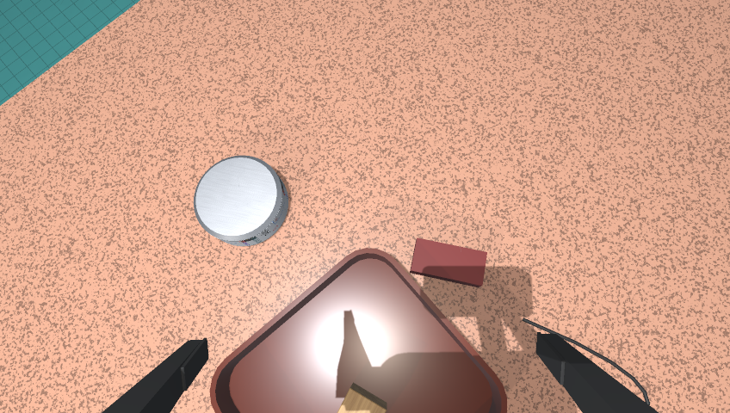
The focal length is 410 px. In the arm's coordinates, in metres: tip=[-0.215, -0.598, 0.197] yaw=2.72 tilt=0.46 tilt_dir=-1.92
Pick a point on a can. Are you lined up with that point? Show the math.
Can: pixel (241, 200)
Going straight down, the gripper lands at: (381, 332)
Gap right in the image ~ -0.127 m
Gap up in the image ~ 0.119 m
Image right, in the arm's axes = (cos(yaw), sin(yaw)) = (cos(2.72), sin(2.72)) = (-0.912, 0.409)
Image up, in the arm's axes = (-sin(yaw), cos(yaw)) = (-0.409, -0.912)
Move = gap right * image right + gap up * image up = -0.127 * (-0.912, 0.409) + 0.119 * (-0.409, -0.912) = (0.067, -0.160) m
Goal = tip + move = (-0.215, -0.598) + (0.067, -0.160) = (-0.148, -0.758) m
Distance to move = sqrt(0.067**2 + (-0.160)**2) = 0.173 m
Lined up (within 0.02 m)? 0.173 >= 0.02, so no
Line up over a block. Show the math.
Block: pixel (448, 262)
Going straight down, the gripper lands at: (381, 332)
Gap right in the image ~ 0.063 m
Gap up in the image ~ 0.060 m
Image right, in the arm's axes = (cos(yaw), sin(yaw)) = (cos(2.72), sin(2.72)) = (-0.912, 0.409)
Image up, in the arm's axes = (-sin(yaw), cos(yaw)) = (-0.409, -0.912)
Move = gap right * image right + gap up * image up = 0.063 * (-0.912, 0.409) + 0.060 * (-0.409, -0.912) = (-0.082, -0.029) m
Goal = tip + move = (-0.215, -0.598) + (-0.082, -0.029) = (-0.297, -0.627) m
Distance to move = sqrt((-0.082)**2 + (-0.029)**2) = 0.087 m
Lined up to begin with (within 0.02 m)? 0.087 >= 0.02, so no
